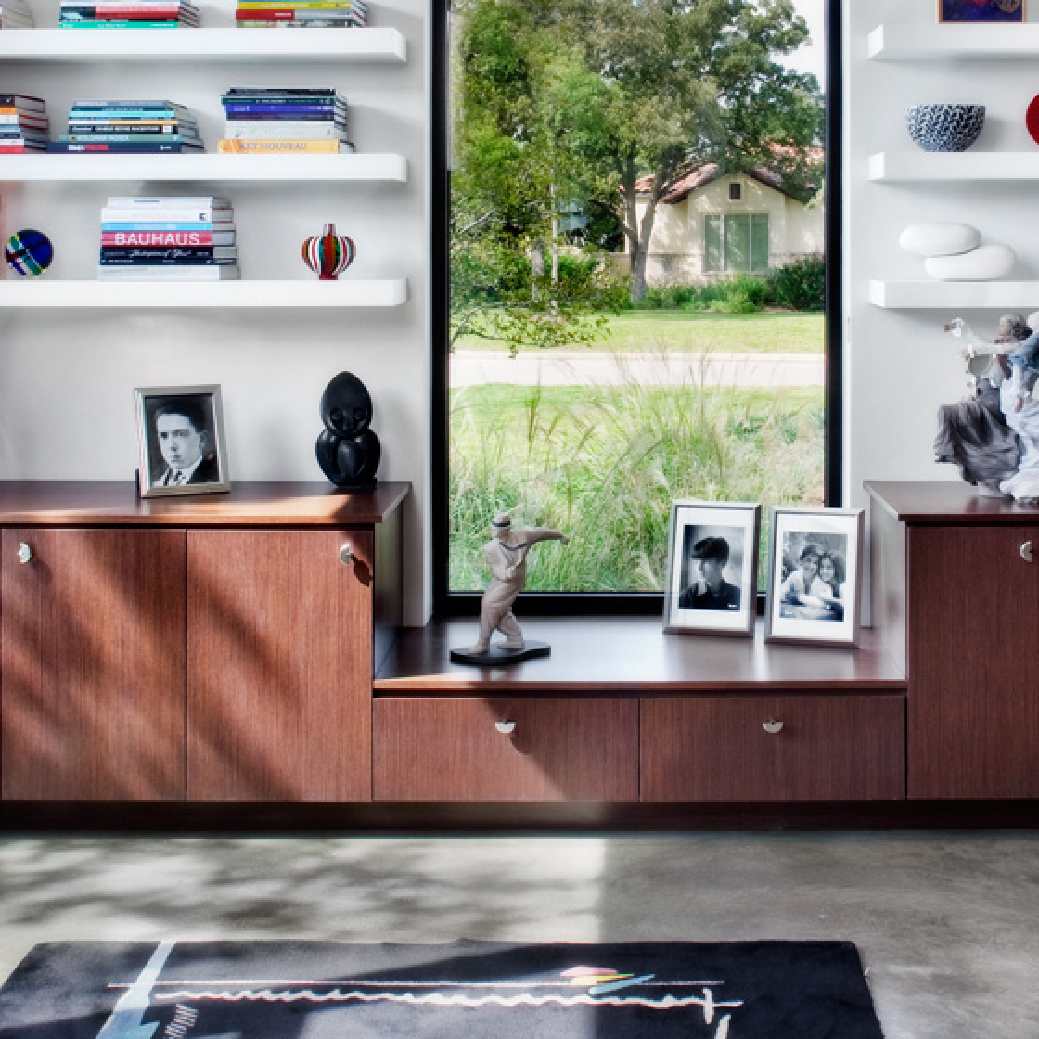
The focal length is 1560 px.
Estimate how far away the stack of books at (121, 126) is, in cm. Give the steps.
Edges: (68, 126), (199, 127)
True size ≈ 33.1 cm
Size in pixels = √((199 - 68)² + (127 - 126)²) = 131 px
Distance = focal length × true size / size in pixels = 1560 × 33.1 / 131 = 394.2 cm
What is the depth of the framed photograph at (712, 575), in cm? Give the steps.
Edges: (713, 501), (713, 633)
True size ≈ 34.5 cm
Size in pixels = 633 - 501 = 132 px
Distance = focal length × true size / size in pixels = 1560 × 34.5 / 132 = 407.7 cm
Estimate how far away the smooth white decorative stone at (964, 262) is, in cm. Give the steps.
Edges: (924, 261), (1017, 261)
True size ≈ 23.6 cm
Size in pixels = 1017 - 924 = 93 px
Distance = focal length × true size / size in pixels = 1560 × 23.6 / 93 = 395.9 cm
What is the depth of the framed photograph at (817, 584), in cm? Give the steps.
Edges: (817, 507), (817, 641)
True size ≈ 33.9 cm
Size in pixels = 641 - 507 = 134 px
Distance = focal length × true size / size in pixels = 1560 × 33.9 / 134 = 394.7 cm
